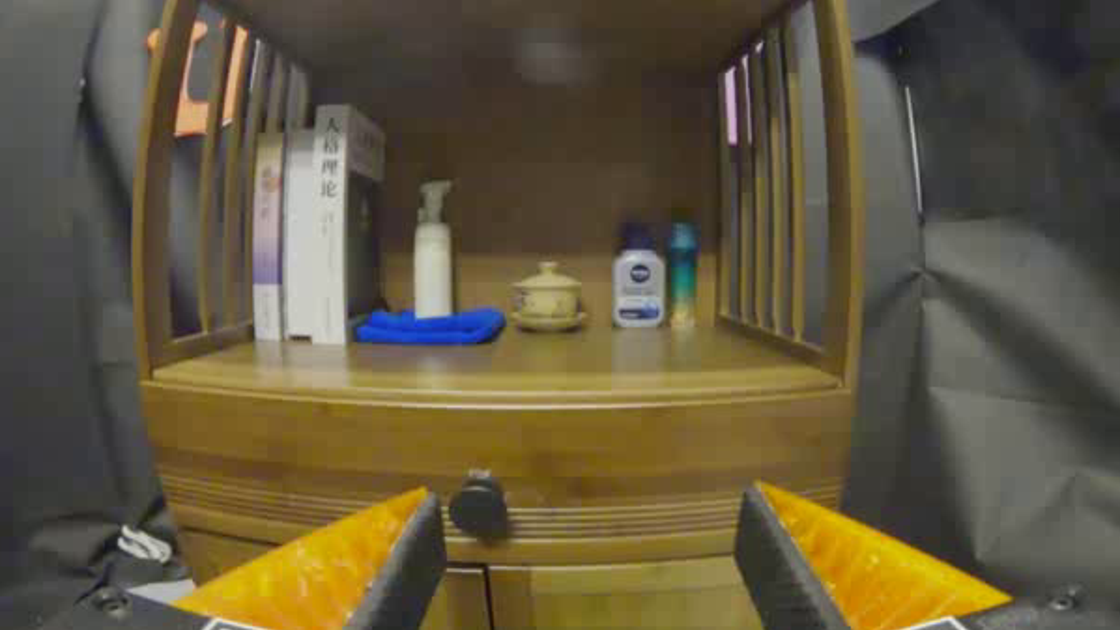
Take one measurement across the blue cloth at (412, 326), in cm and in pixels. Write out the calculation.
Physical size ~ 14.8 cm
Opposite edges: (359, 326), (502, 326)
Size in pixels = 502 - 359 = 143 px
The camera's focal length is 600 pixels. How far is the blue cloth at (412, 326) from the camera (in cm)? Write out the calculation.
Depth = focal length * physical size / size in pixels = 600 * 14.8 / 143 = 62.1 cm
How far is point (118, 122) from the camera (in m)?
0.946
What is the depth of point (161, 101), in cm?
36.3
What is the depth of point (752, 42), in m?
0.608
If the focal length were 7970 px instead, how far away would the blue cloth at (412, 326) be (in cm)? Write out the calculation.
Depth = focal length * physical size / size in pixels = 7970 * 14.8 / 143 = 824.9 cm
